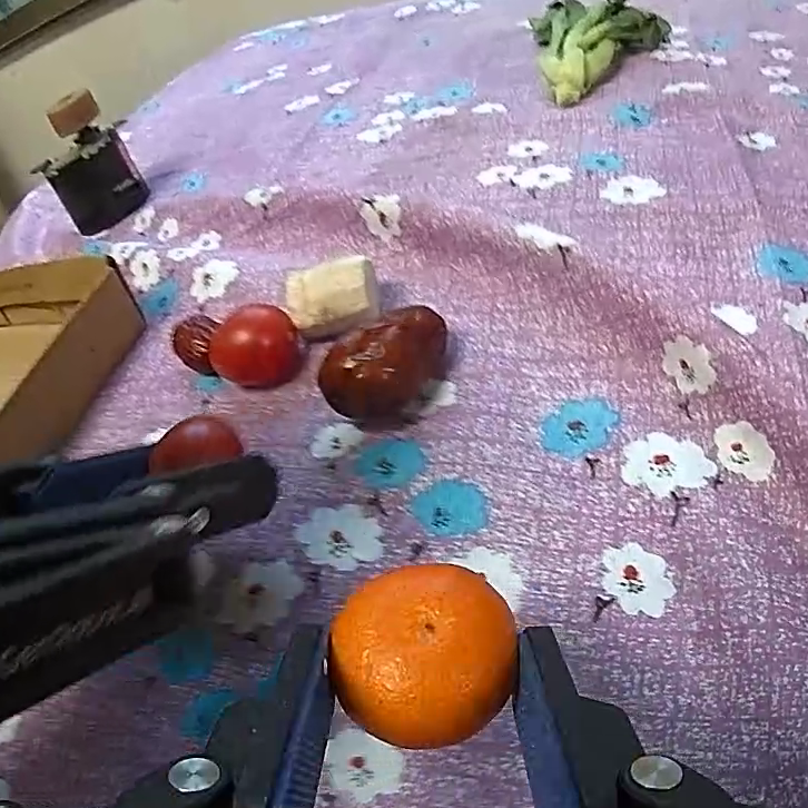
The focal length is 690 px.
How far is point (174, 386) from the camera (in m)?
0.266
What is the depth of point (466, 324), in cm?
24.1
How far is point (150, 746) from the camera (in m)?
0.168
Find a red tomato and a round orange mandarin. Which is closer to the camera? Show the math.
Red tomato: at (193, 443), depth ≈ 18.5 cm
Round orange mandarin: at (424, 657), depth ≈ 10.9 cm
Comparison: 10.9 < 18.5
Closer to the camera: round orange mandarin
